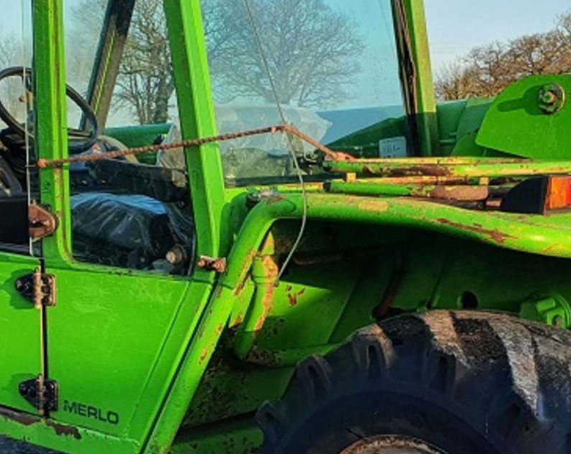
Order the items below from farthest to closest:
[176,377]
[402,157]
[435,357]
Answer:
[402,157]
[176,377]
[435,357]

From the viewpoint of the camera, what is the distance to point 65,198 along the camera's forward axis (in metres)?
3.72

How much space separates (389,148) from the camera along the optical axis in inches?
167

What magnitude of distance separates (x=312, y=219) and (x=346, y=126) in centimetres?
102

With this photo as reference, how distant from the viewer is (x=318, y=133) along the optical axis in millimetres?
3965

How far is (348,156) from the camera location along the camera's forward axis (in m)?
3.75

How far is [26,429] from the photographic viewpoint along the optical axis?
3.93 metres

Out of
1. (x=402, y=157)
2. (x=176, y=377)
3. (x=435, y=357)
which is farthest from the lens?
(x=402, y=157)

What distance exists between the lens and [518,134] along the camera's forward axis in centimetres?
376

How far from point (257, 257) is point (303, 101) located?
840 millimetres

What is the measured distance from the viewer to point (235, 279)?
10.6 feet

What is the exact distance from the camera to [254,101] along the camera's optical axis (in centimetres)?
364

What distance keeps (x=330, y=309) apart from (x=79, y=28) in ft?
4.04

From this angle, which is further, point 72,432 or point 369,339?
point 72,432

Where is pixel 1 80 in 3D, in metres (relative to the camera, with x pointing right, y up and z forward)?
(-1.01, 0.52, 4.18)

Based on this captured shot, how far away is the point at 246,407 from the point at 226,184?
0.89 meters

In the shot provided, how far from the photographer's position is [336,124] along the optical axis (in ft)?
13.4

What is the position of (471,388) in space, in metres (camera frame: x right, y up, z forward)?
(0.45, -0.39, 2.77)

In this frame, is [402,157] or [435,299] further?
[402,157]

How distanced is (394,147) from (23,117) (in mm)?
1346

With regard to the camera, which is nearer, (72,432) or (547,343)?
(547,343)

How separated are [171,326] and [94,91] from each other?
3.38ft

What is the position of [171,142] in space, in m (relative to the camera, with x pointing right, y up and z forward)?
(-0.34, 0.25, 3.49)
